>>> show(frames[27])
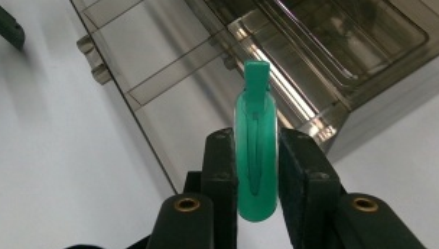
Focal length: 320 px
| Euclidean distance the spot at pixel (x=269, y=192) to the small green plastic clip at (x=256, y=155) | 0.012 metres. |
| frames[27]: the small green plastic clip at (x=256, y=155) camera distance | 0.094 metres. |
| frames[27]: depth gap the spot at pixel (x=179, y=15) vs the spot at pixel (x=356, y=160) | 0.084 metres. |
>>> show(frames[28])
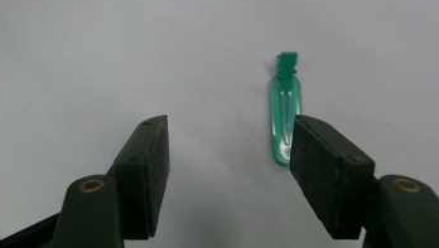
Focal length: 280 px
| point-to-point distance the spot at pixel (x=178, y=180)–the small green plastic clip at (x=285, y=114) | 0.061 metres. |
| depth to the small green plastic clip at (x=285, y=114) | 0.134 metres. |
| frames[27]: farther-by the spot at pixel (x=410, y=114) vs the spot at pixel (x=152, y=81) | 0.049 metres. |
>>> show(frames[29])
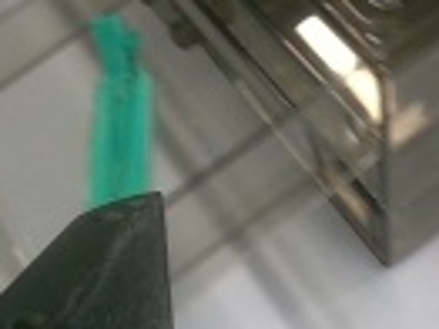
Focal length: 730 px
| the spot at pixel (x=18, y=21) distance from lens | 0.182 metres. |
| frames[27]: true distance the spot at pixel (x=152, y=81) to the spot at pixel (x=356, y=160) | 0.148 metres. |
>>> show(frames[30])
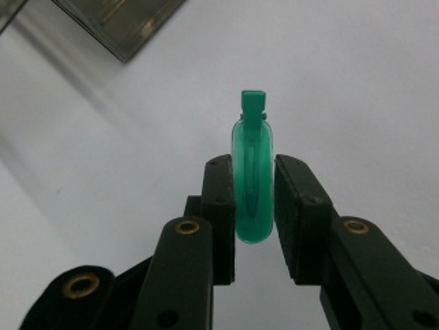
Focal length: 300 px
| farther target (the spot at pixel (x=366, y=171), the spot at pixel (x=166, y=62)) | The spot at pixel (x=166, y=62). |
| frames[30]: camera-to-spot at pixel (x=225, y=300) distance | 0.156 metres. |
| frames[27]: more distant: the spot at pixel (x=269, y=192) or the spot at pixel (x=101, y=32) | The spot at pixel (x=101, y=32). |
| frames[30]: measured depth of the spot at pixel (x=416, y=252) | 0.142 metres. |
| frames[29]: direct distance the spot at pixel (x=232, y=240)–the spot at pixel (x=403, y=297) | 0.079 metres. |
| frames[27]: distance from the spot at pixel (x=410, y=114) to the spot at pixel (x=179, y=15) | 0.215 metres. |
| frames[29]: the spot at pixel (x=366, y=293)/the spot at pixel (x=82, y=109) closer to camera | The spot at pixel (x=366, y=293). |
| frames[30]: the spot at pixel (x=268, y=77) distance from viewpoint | 0.174 metres. |
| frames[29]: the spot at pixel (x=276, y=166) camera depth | 0.146 metres. |
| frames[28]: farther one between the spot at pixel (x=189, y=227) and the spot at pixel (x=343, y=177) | The spot at pixel (x=189, y=227). |
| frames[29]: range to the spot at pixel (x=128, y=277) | 0.090 metres. |
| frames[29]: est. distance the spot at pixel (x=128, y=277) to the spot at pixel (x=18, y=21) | 0.109 metres. |
